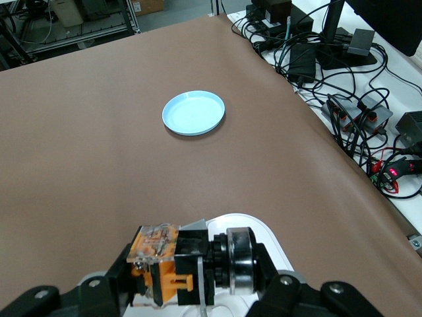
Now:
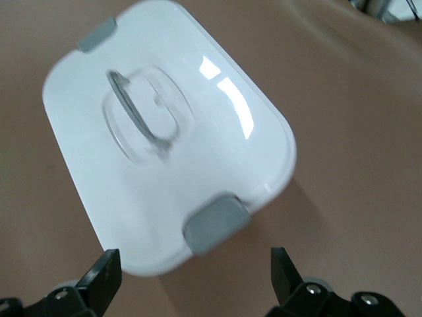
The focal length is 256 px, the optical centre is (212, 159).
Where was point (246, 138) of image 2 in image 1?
out of view
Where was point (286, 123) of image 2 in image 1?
out of view
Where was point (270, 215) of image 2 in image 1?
out of view
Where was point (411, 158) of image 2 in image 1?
out of view
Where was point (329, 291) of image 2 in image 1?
on the gripper
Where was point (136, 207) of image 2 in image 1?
out of view
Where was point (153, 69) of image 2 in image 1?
[237, 300]
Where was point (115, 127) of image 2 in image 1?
out of view
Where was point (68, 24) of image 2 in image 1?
[136, 156]
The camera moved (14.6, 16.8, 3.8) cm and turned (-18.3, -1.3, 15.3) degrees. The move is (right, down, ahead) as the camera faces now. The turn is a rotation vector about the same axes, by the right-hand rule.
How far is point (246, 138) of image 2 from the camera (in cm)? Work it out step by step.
Match in image 1: out of view, so can't triangulate
Depth ≈ 26.8 cm
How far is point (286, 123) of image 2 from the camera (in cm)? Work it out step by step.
Match in image 1: out of view, so can't triangulate
Depth ≈ 26.5 cm
